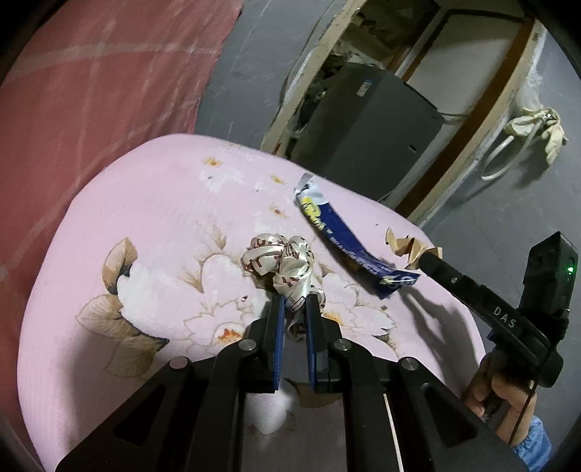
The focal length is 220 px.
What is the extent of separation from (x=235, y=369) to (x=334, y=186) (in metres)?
0.266

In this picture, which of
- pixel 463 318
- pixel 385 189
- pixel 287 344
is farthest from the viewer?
pixel 385 189

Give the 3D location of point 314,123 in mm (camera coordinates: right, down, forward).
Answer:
(139, -755, 1237)

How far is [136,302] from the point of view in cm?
8.0

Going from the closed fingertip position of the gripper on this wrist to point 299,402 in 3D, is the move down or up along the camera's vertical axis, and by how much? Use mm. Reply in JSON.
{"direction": "down", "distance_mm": 38}

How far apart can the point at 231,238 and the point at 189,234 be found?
0.028 meters

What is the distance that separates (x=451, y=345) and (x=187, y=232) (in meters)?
0.260

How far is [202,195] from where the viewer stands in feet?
0.495

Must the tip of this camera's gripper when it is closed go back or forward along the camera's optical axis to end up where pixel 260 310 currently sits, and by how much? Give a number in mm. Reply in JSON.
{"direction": "back", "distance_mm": 19}

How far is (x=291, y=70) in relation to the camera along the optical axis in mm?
433

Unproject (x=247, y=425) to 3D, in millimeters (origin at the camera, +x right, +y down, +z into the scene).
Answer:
(-18, 74, 68)

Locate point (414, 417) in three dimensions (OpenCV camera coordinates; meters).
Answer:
(0.034, 0.048, 0.041)

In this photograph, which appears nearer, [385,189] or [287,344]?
[287,344]

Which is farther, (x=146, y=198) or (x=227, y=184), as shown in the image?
(x=227, y=184)

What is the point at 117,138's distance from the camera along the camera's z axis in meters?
0.150

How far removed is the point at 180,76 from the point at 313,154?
1.044 meters

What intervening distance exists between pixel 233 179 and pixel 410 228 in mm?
291

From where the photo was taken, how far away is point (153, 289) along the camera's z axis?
89mm

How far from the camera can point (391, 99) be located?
31.08 inches

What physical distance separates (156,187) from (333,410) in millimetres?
176

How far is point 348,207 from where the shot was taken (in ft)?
0.862

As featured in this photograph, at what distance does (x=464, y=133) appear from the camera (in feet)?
2.130

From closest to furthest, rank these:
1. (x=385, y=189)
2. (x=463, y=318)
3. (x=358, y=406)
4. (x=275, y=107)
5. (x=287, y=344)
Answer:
(x=358, y=406), (x=287, y=344), (x=463, y=318), (x=275, y=107), (x=385, y=189)

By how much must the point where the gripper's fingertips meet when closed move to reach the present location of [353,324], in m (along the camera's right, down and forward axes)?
(0.041, 0.017, 0.005)

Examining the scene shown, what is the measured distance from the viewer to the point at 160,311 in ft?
0.279

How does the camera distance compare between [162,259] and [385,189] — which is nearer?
[162,259]

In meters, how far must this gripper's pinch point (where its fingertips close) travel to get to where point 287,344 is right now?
0.030
